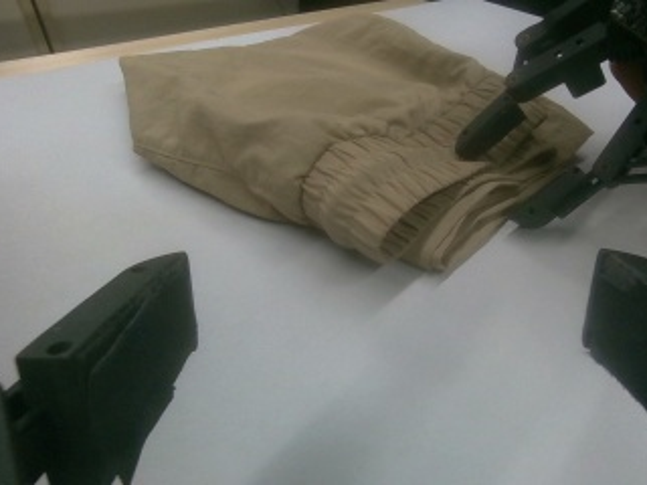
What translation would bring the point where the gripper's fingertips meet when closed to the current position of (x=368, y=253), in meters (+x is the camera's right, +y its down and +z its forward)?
(0.003, -0.003, 0.068)

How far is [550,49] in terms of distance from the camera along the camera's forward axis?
0.710ft

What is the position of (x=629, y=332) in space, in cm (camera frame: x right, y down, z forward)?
(5.8, 1.7, 7.9)

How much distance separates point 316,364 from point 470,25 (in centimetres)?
50.0

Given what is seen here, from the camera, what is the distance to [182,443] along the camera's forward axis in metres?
0.140

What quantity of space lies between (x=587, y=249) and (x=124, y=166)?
25.6 centimetres

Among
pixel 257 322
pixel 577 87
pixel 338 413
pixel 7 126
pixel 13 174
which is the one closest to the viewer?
pixel 338 413

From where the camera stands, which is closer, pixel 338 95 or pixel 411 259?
pixel 411 259

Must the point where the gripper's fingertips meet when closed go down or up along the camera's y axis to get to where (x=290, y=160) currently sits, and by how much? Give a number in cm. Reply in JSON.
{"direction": "up", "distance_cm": 4.5}

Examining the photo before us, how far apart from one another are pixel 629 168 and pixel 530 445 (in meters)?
0.132

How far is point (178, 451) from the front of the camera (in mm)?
138

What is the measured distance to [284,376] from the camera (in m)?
0.159

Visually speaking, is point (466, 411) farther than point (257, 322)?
No

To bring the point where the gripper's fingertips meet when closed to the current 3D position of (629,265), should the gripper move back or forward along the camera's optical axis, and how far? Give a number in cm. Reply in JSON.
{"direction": "back", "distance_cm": 3.3}

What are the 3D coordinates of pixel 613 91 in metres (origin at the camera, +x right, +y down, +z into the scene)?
(0.259, -0.134, 0.375)

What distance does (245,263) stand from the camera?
0.202m

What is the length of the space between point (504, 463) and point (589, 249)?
130 mm

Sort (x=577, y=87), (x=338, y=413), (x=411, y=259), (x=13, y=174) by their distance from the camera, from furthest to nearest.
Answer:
(x=13, y=174) → (x=577, y=87) → (x=411, y=259) → (x=338, y=413)

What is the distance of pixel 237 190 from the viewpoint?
22.7 centimetres

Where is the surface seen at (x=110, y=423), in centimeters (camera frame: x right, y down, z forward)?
(-3.1, 2.7, 6.6)

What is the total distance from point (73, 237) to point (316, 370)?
13.5 centimetres

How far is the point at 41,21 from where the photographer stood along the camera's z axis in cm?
123.6

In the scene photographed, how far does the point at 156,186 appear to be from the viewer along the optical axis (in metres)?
0.244

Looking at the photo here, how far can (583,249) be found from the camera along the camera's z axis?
21.6 centimetres

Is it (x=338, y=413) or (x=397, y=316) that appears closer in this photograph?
(x=338, y=413)

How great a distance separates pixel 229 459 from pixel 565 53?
230 mm

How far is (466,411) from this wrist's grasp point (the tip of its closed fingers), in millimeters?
71
